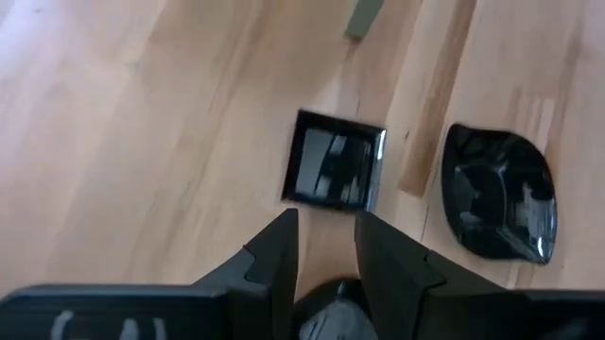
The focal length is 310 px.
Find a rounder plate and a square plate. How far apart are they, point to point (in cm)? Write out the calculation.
Rounder plate: pixel (500, 202), depth ≈ 21.8 cm
Square plate: pixel (333, 172), depth ≈ 21.2 cm
Gap across the image ≈ 12.3 cm
Depth gap = 21.8 − 21.2 = 0.6 cm
Total distance = √(gap across the image² + depth gap²) = √(12.3² + 0.6²) = 12.3 cm
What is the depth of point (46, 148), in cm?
19.8
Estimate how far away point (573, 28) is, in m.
0.266
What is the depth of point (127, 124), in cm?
20.6
